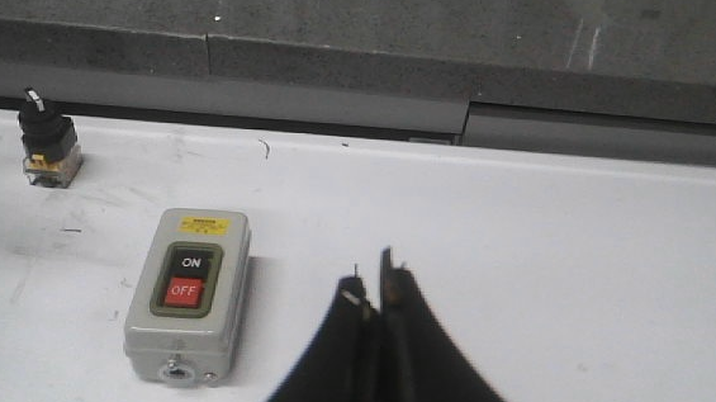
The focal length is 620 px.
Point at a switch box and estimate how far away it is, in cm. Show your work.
Location: (183, 318)
Opposite edges: (171, 384), (200, 209)
Size in the image = √((200 − 171)² + (384 − 209)²) = 177 px
True size ≈ 10.6 cm
Depth = focal length × true size ÷ size in the image = 620 × 10.6 ÷ 177 = 37.1 cm
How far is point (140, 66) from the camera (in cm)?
51.0
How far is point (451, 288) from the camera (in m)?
0.446
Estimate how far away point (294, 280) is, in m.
0.437
